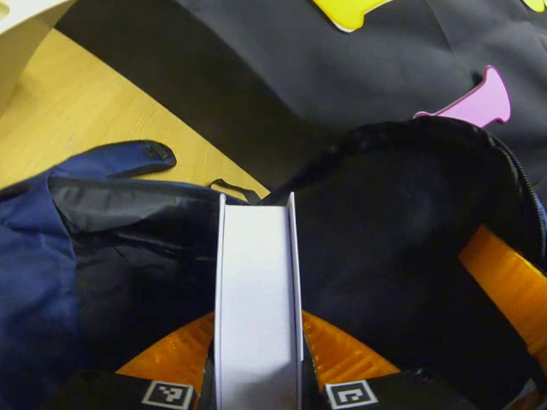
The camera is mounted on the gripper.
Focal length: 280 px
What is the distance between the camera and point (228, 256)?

12.5 cm

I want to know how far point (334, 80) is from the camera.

36.4 cm

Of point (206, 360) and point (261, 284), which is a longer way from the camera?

Point (261, 284)

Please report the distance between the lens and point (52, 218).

16.4 cm

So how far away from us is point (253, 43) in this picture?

31.5 cm

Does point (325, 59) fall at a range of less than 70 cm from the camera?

Yes

